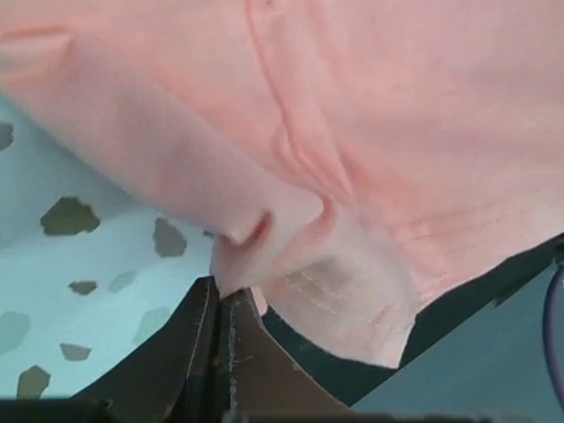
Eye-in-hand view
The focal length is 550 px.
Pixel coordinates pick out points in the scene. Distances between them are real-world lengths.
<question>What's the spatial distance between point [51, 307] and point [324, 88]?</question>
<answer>5.0 inches.</answer>
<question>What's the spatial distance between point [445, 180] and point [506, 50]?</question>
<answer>2.4 inches.</answer>
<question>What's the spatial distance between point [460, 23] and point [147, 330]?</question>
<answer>7.1 inches.</answer>
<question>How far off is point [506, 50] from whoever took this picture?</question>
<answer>9.1 inches.</answer>
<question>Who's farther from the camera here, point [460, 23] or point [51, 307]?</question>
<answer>Point [460, 23].</answer>
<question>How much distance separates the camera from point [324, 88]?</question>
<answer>8.3 inches.</answer>
